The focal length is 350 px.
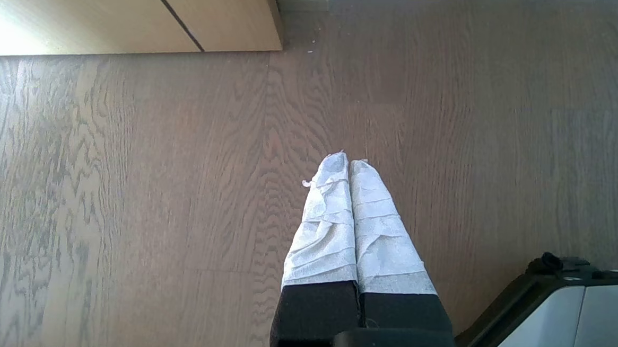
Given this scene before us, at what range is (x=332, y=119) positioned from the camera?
660 mm

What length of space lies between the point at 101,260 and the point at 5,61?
0.471 metres

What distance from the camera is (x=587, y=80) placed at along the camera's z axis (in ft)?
2.098

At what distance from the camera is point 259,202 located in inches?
25.46

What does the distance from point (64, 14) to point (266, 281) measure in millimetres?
561

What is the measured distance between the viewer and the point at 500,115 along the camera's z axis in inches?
25.19

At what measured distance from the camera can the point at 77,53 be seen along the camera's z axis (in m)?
0.694

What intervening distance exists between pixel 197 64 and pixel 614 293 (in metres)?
0.725

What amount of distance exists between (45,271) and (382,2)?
83.4 centimetres

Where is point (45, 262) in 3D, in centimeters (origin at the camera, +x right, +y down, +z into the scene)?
(-50.3, 17.1, 65.7)

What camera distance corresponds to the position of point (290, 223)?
0.635 metres

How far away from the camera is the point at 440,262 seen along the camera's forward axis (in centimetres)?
60.8

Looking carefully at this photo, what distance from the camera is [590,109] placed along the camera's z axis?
24.85 inches

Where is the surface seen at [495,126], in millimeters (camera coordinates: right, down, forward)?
(346, -86, 637)

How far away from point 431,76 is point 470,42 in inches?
4.08

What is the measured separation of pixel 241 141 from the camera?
0.666m

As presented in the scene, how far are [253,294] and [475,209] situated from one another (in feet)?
1.405

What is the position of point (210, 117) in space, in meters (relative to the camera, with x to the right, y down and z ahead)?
(-0.191, -0.109, 0.677)
